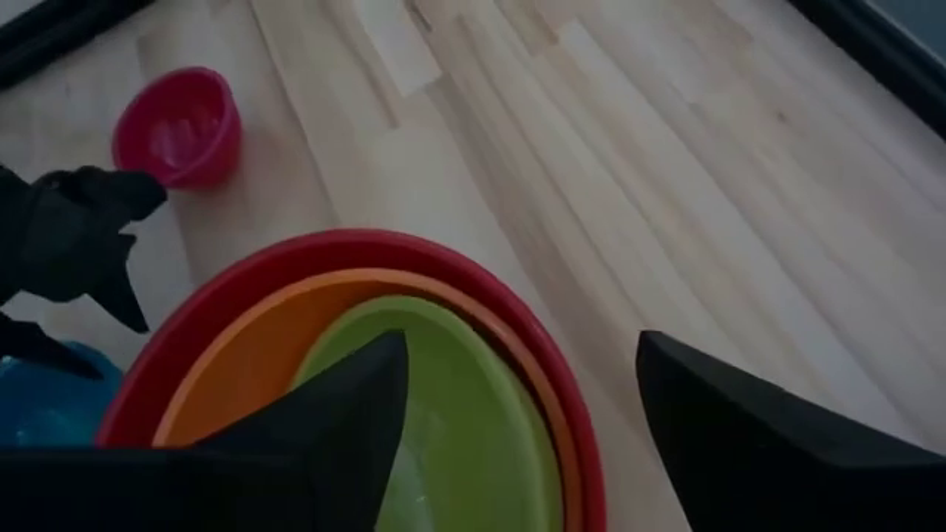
Estimate the pink bowl located at (175, 139)'s real width, not how big it looks in the image.
Options: 108 mm | 16 mm | 30 mm | 57 mm
-> 108 mm
Please determine how far apart the orange bowl located at (241, 374) and the pink bowl located at (175, 139) are.
Options: 272 mm | 534 mm
-> 272 mm
What's the depth of the pink bowl located at (175, 139) in this frame?
Options: 690 mm | 1796 mm | 1113 mm | 428 mm
-> 428 mm
